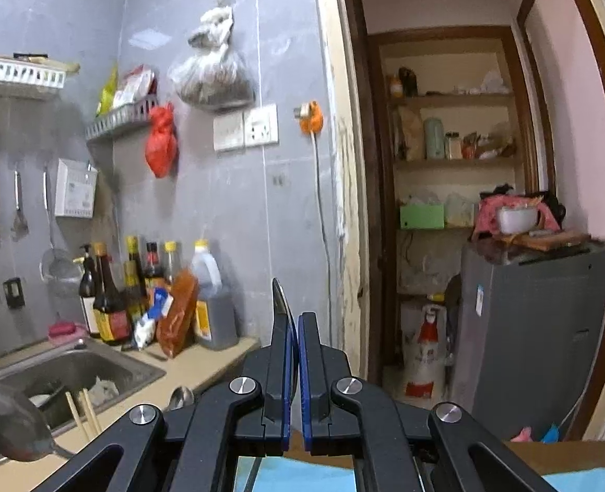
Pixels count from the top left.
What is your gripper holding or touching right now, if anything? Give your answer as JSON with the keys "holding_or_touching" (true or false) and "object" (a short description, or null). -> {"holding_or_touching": true, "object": "a thin, dark, upright utensil with a narrow curved top, between the jaws"}
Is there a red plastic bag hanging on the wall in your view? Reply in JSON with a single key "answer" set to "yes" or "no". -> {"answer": "yes"}
What's the depth to the spot at (509, 386), in centimeters? -> 86.1 cm
Given 60 cm, is the grey fridge seen at (533, 329) nearer the camera than that? -> no
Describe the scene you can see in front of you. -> This is a kitchen with grey tiled walls, where a metal sink and a counter with a row of bottles sit on the left and bags and baskets hang above. On the right, a doorway leads to built-in shelves full of containers, next to a grey fridge with a pot and other things on top. The two dark jaws of the gripper reach in from the bottom.
How far back from the lens is the spot at (189, 83), in centimeters? -> 62.7 cm
How far from the camera would you say the spot at (28, 337) is, in centimeters? -> 61.7 cm
